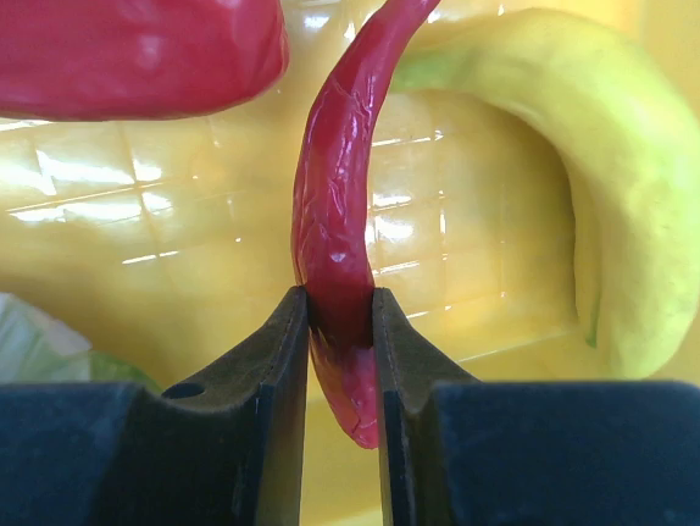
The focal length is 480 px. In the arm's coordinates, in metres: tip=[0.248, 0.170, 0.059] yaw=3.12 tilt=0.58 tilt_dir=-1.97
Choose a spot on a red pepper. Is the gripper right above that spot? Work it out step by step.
Red pepper: at (329, 189)
Going straight down, the gripper lands at: (322, 248)
Gap right in the picture: about -0.006 m
Gap up in the picture: about 0.039 m
Picture right, in the arm's axes = (cos(yaw), sin(yaw)) = (cos(3.12), sin(3.12)) = (-1.000, 0.022)
Picture up, in the arm's axes = (-sin(yaw), cos(yaw)) = (-0.022, -1.000)
Move = gap right * picture right + gap up * picture up = -0.006 * (-1.000, 0.022) + 0.039 * (-0.022, -1.000) = (0.005, -0.039) m
Goal = tip + move = (0.248, 0.170) + (0.005, -0.039) = (0.253, 0.131) m
Distance to move = sqrt(0.005^2 + (-0.039)^2) = 0.039 m
Lined up (within 0.02 m)? 0.039 >= 0.02, so no
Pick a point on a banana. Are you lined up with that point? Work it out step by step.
Banana: at (557, 68)
Going straight down, the gripper lands at: (322, 248)
Gap right in the picture: about 0.056 m
Gap up in the picture: about 0.067 m
Picture right, in the arm's axes = (cos(yaw), sin(yaw)) = (cos(3.12), sin(3.12)) = (-1.000, 0.022)
Picture up, in the arm's axes = (-sin(yaw), cos(yaw)) = (-0.022, -1.000)
Move = gap right * picture right + gap up * picture up = 0.056 * (-1.000, 0.022) + 0.067 * (-0.022, -1.000) = (-0.057, -0.066) m
Goal = tip + move = (0.248, 0.170) + (-0.057, -0.066) = (0.191, 0.104) m
Distance to move = sqrt((-0.057)^2 + (-0.066)^2) = 0.087 m
Lined up (within 0.02 m)? 0.087 >= 0.02, so no
